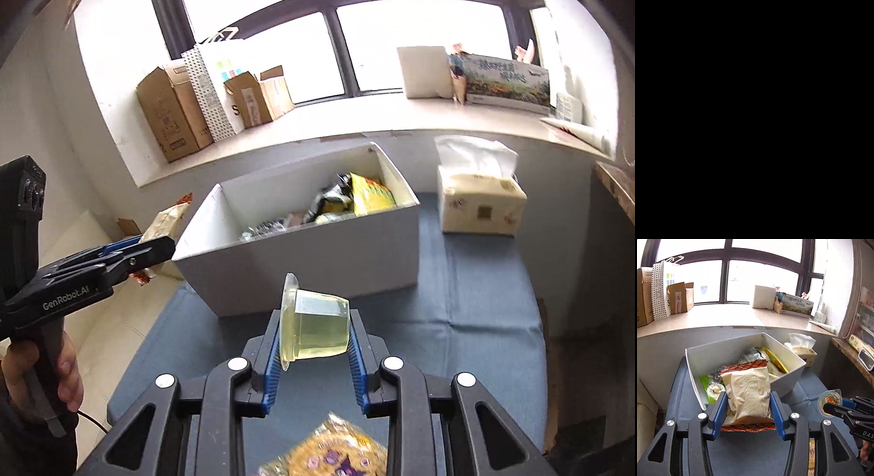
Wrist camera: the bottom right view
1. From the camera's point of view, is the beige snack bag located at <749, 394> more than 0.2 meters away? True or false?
False.
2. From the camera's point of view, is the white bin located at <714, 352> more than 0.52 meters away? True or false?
False.
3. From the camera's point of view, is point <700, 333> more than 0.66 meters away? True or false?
False.
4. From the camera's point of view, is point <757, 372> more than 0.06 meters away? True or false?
True.
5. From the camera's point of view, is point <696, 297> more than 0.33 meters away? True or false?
True.
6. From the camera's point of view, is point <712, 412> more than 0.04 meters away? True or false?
True.
